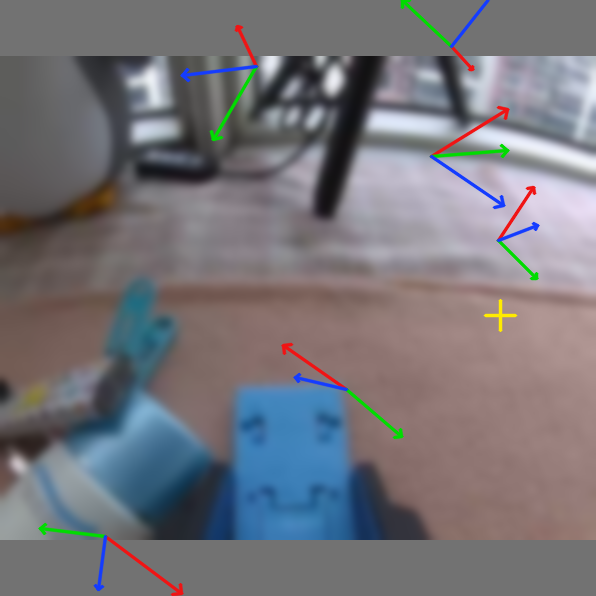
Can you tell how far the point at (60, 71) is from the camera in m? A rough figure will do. 0.18 m
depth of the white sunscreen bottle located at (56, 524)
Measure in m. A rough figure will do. 0.08 m
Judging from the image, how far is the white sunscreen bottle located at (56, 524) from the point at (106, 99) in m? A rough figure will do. 0.24 m
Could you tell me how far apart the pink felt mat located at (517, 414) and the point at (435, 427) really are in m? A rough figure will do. 0.04 m
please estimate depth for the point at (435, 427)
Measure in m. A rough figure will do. 0.13 m
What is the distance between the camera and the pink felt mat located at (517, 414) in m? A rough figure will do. 0.14 m
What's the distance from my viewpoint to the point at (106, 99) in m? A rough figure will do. 0.21 m
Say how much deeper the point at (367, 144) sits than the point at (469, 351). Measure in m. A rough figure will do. 0.16 m
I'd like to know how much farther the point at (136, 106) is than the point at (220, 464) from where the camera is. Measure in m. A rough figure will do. 0.20 m
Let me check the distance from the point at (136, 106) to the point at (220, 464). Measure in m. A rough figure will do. 0.32 m
